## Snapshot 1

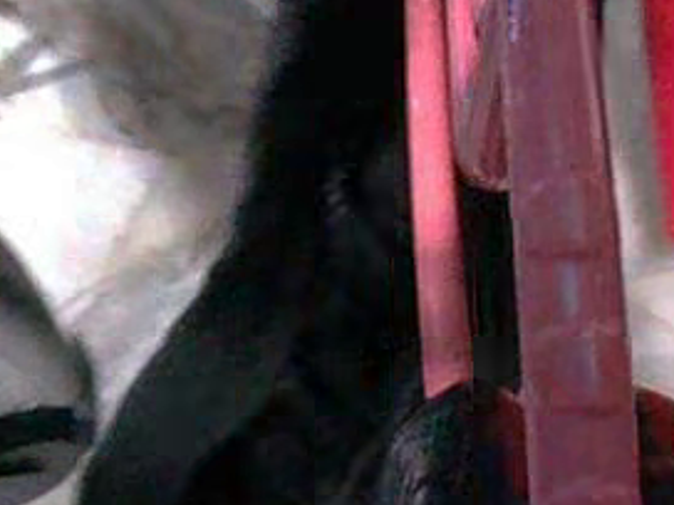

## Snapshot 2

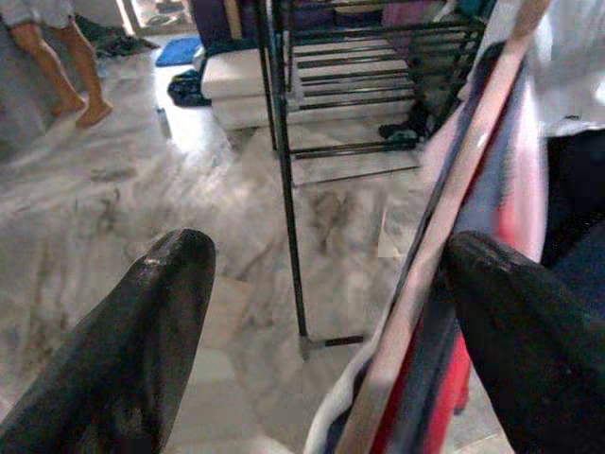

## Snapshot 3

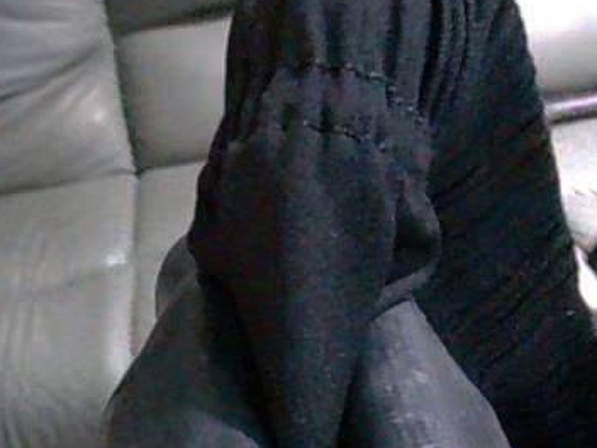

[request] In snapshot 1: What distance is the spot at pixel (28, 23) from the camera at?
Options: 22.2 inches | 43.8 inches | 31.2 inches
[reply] 43.8 inches
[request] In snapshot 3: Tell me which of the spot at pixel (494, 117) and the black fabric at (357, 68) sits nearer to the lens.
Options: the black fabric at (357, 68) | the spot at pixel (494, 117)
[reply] the black fabric at (357, 68)
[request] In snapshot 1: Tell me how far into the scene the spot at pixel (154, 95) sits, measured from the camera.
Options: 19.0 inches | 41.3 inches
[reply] 41.3 inches
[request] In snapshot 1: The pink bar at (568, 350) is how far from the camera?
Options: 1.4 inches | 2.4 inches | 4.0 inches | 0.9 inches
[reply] 2.4 inches
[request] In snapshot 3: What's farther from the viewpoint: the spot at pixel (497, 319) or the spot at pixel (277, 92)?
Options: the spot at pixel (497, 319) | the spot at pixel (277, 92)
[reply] the spot at pixel (497, 319)
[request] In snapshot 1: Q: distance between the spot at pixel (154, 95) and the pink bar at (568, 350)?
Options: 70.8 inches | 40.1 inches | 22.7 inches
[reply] 40.1 inches
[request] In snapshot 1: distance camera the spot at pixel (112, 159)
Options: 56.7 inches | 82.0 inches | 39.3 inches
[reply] 39.3 inches
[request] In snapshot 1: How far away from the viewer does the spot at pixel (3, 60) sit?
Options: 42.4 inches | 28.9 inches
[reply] 42.4 inches
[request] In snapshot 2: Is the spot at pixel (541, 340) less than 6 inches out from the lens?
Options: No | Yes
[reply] Yes
